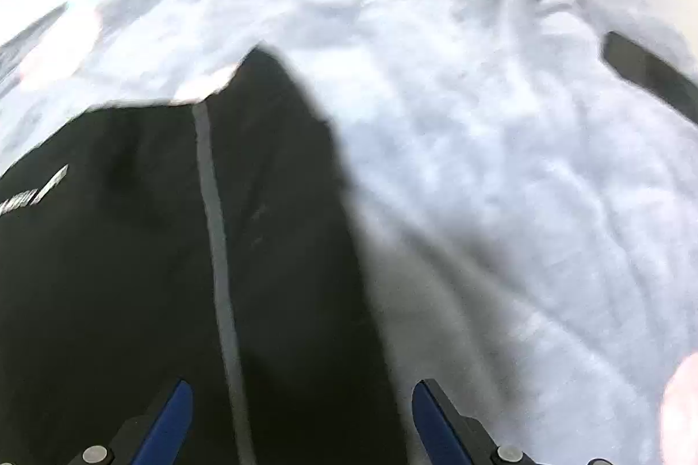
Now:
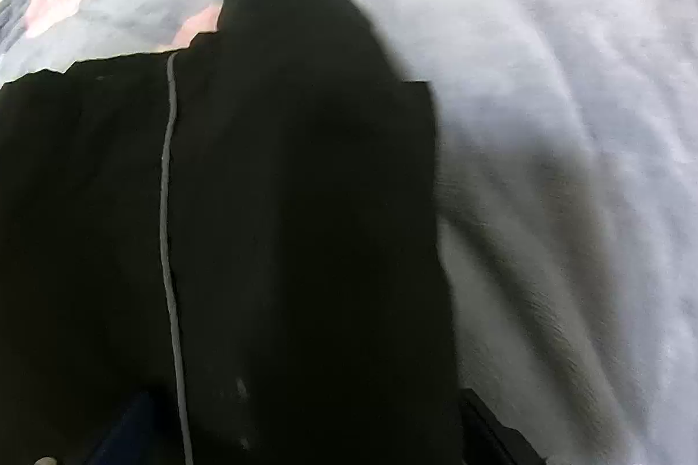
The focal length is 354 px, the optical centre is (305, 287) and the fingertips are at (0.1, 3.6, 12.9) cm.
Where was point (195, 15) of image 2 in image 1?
[189, 85]
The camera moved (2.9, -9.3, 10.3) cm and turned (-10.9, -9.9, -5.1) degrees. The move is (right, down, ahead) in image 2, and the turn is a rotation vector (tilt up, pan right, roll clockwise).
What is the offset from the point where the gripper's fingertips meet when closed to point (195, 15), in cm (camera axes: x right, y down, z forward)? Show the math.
Same point in image 1: (189, 85)
Lens distortion: too large to triangulate
Depth by eye ≈ 18.6 cm
Right of the camera ≈ -7.8 cm
Down from the camera ≈ -19.3 cm
From the fingertips = (right, down, depth) - fingertips = (-7.8, -19.3, 18.6) - (0.1, 3.6, 12.9) = (-7.9, -22.9, 5.7) cm
Between the fingers? no
